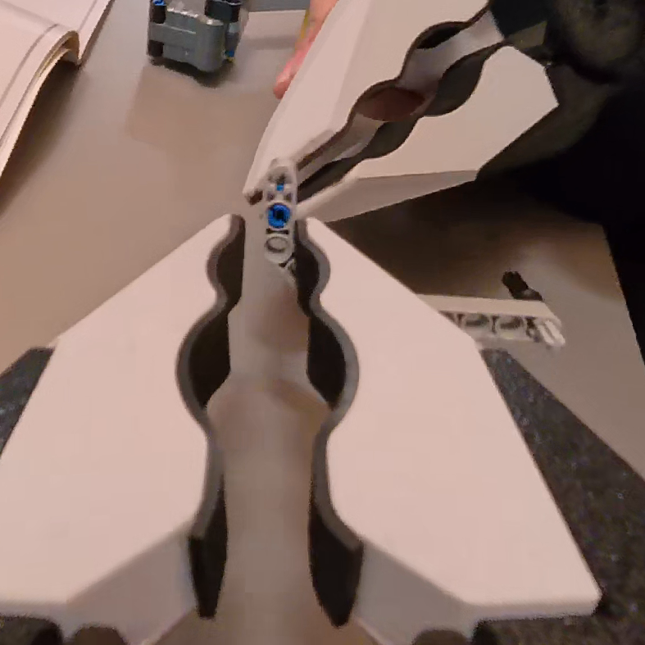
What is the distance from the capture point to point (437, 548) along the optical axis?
0.234ft

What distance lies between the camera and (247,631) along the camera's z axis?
0.591ft

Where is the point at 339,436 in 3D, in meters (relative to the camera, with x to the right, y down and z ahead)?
(0.002, 0.014, 0.083)

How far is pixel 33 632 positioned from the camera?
0.061 meters

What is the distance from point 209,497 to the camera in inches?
2.92

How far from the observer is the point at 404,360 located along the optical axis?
0.316 ft

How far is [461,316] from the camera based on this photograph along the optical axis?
159 mm

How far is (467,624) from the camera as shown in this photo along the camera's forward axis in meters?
0.065

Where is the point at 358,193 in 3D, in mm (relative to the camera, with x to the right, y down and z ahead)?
(9, -34, 170)

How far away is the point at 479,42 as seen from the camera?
0.704 feet

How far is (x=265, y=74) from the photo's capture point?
1.049ft
